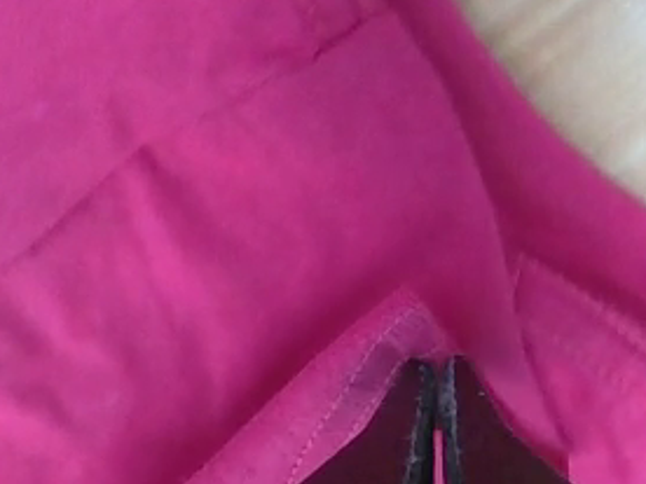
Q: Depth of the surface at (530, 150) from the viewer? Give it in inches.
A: 6 in.
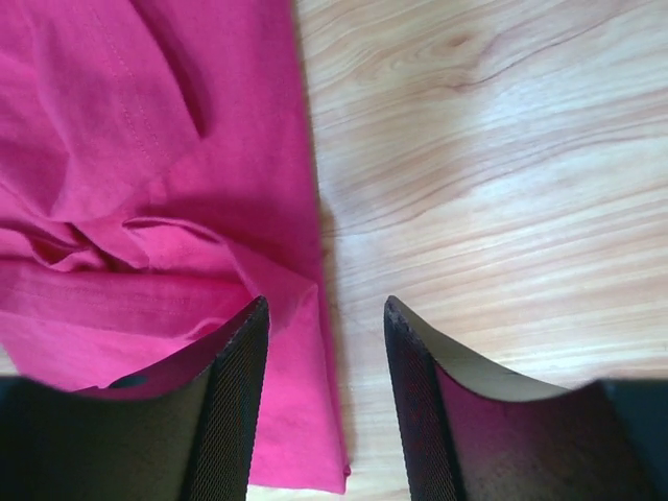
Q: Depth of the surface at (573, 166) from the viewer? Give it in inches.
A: 6 in.
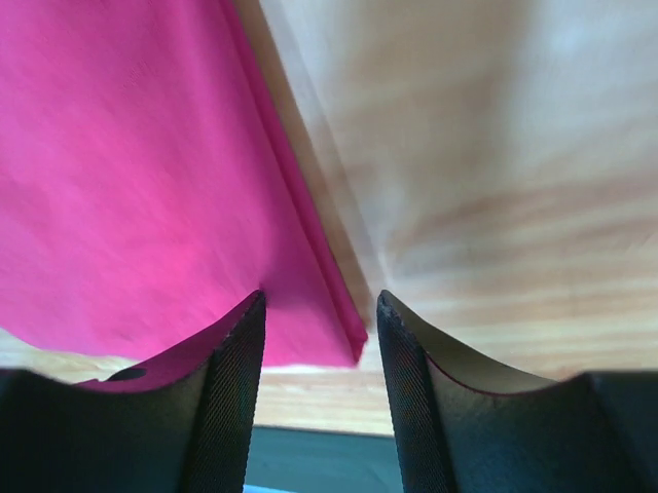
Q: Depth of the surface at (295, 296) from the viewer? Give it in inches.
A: 6 in.
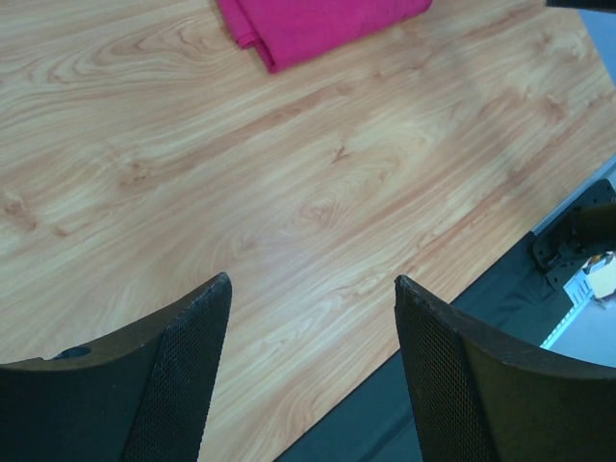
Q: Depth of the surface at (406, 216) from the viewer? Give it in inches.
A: 16 in.
